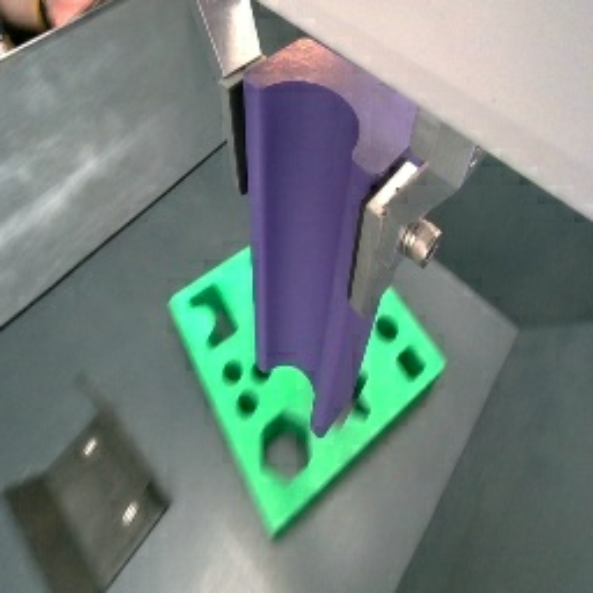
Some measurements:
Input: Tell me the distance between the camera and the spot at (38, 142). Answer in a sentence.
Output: The camera is 47.9 centimeters from the spot at (38, 142).
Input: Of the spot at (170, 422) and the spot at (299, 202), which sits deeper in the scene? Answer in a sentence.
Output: The spot at (170, 422) is the farther one.
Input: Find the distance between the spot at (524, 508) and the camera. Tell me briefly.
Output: Depth: 32.2 centimeters.
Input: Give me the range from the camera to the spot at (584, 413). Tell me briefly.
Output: 34.4 centimeters from the camera.
